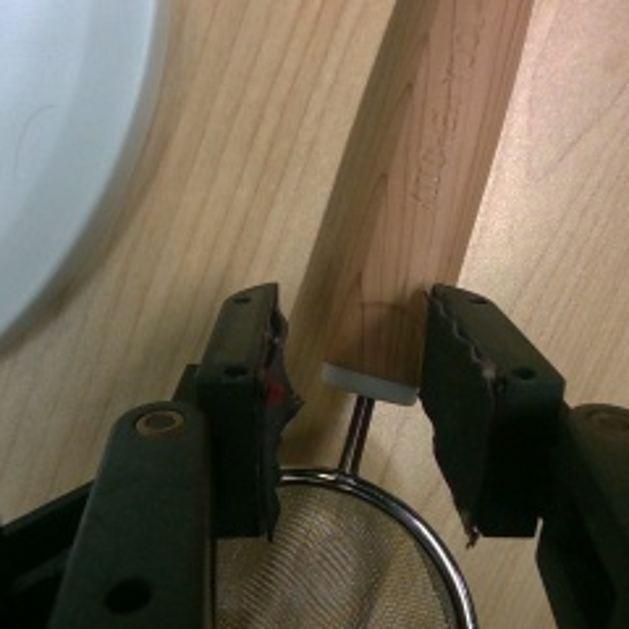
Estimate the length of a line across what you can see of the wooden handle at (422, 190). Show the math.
True span ≈ 2.4 cm
Edge pixels: (365, 173), (478, 207)
Span in the image = √((478 − 365)² + (207 − 173)²) = 118 px
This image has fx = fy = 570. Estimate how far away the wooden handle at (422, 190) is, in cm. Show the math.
Depth = focal length × true span ÷ span in the image = 570 × 2.4 ÷ 118 = 11.6 cm
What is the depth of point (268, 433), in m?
0.078
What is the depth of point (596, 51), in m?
0.128
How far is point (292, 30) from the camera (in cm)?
12.2
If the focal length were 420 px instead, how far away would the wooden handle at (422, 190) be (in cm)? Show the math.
Depth = focal length × true span ÷ span in the image = 420 × 2.4 ÷ 118 = 8.5 cm
